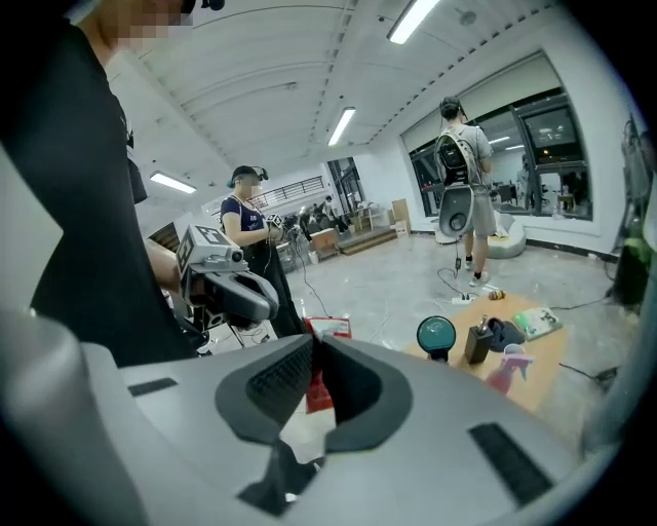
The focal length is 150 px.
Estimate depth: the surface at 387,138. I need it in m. 3.03 m
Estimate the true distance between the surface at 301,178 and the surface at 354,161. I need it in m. 1.75 m
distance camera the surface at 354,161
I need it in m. 4.26 m
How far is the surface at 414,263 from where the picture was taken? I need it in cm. 226 cm
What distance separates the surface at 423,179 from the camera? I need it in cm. 307 cm
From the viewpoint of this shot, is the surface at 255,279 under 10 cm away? no
